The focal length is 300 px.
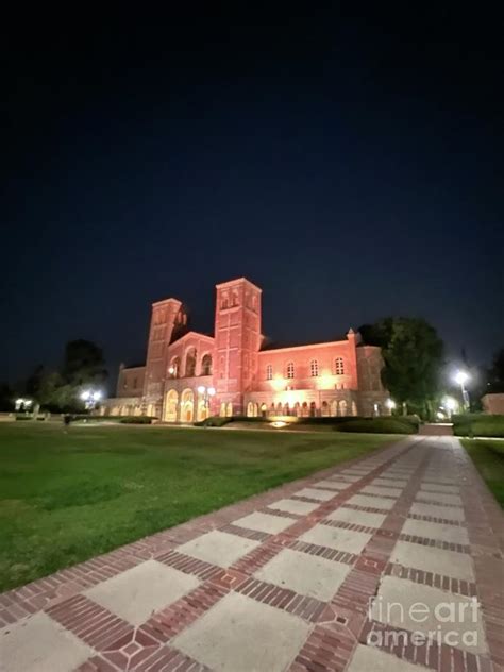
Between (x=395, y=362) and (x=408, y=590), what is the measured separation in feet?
118

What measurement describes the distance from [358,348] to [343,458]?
35747 mm

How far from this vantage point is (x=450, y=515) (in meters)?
5.02

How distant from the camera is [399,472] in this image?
883 cm

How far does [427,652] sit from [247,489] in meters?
4.67

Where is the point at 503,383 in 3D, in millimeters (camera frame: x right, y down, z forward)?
(39971, 7521, 48344)

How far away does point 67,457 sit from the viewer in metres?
10.0

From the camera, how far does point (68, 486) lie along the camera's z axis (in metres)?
6.22

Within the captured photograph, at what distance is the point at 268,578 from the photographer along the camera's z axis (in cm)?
291

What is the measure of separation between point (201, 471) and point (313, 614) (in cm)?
623

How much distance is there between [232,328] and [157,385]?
60.9 ft

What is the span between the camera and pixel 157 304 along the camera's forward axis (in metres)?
61.8

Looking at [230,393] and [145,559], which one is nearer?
[145,559]

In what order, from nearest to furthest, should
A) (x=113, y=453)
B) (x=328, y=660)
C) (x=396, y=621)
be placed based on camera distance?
(x=328, y=660) → (x=396, y=621) → (x=113, y=453)

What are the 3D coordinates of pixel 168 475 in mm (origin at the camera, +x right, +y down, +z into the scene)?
(-2071, 3469, 7547)

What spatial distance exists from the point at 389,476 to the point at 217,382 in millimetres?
42020

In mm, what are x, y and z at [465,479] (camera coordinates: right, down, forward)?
(5558, 3729, 7930)

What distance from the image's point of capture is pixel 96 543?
143 inches

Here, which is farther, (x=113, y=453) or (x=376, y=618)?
(x=113, y=453)

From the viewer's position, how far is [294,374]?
47.8 metres

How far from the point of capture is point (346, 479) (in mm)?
7836

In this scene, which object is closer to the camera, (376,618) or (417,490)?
(376,618)

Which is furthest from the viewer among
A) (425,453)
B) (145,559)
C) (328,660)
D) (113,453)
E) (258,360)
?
(258,360)
